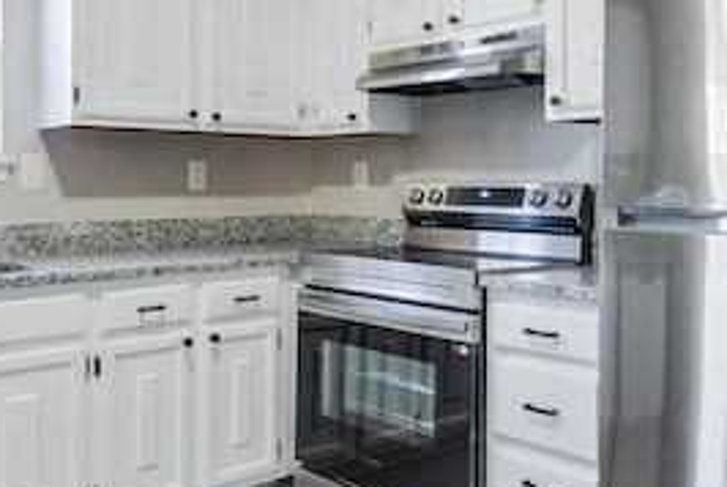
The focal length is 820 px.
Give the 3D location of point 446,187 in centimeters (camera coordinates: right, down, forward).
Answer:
(31, -23, 333)

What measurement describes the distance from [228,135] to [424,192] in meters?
0.91

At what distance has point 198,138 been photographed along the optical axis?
11.7 ft

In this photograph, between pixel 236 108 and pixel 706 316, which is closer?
pixel 706 316

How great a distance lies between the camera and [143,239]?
3.36 metres

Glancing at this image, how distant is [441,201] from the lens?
333 cm

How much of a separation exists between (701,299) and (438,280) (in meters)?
0.86

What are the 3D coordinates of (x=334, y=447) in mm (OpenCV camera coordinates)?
(-119, 724, 3018)

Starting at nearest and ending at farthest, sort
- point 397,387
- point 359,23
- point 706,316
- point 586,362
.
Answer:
point 706,316
point 586,362
point 397,387
point 359,23

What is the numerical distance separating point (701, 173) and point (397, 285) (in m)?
1.08

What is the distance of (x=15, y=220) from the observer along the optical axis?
295cm

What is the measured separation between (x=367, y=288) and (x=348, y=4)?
4.10 feet

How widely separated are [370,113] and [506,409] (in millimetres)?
1364

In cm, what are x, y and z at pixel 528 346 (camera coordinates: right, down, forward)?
(46, 29, 248)

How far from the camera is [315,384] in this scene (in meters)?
3.09

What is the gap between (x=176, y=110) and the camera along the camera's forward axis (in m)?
3.12

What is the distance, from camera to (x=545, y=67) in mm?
2773

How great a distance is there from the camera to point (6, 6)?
2.89 metres

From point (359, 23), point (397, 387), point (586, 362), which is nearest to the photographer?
point (586, 362)

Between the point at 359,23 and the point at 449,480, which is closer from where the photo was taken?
the point at 449,480

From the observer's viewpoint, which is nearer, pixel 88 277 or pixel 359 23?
pixel 88 277

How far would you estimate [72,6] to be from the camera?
2.78m

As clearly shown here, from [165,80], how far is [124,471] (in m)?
1.44
